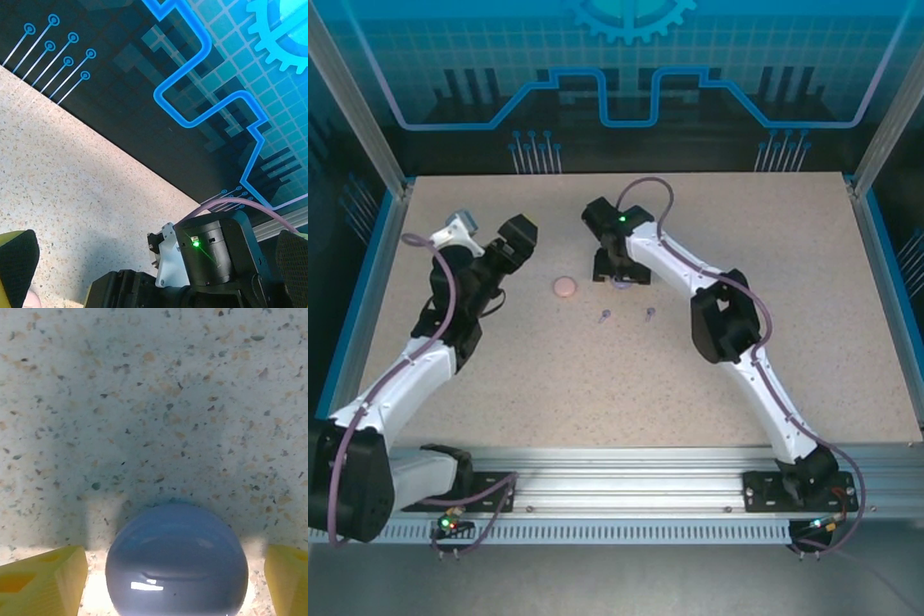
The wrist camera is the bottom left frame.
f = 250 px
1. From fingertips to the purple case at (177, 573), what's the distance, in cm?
1.5 centimetres.
